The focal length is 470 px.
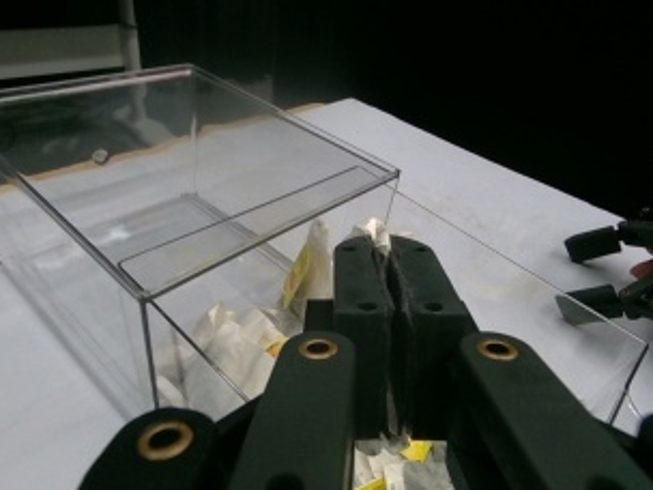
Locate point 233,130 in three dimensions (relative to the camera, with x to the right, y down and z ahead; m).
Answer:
(-0.065, -0.081, 0.329)

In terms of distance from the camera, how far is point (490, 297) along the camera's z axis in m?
0.24

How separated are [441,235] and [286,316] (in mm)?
91

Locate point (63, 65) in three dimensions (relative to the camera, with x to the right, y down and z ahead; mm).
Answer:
(-877, -598, 1563)

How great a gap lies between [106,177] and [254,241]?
0.20 metres

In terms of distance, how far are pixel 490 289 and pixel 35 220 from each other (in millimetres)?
215

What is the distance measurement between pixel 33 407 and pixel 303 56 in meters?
1.28

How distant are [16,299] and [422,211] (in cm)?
24.8

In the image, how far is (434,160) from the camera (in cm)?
53.1

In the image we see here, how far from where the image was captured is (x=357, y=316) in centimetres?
7.8

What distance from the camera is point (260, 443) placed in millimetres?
53

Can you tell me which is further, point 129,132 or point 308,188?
point 129,132

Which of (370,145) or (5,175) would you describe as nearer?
(5,175)

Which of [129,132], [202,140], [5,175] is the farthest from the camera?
[202,140]

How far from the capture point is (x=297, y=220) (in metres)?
0.20

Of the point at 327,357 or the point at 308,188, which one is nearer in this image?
the point at 327,357

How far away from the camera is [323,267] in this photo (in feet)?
0.75

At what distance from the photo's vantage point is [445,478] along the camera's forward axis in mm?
177

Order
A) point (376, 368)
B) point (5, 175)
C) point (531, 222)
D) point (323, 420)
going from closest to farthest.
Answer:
point (323, 420)
point (376, 368)
point (5, 175)
point (531, 222)

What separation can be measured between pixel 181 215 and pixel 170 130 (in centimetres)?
6.7

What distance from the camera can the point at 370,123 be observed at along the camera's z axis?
1.933 ft

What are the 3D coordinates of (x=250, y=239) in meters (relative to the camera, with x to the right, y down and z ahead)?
(-0.030, -0.002, 0.187)

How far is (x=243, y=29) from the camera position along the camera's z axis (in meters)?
2.11
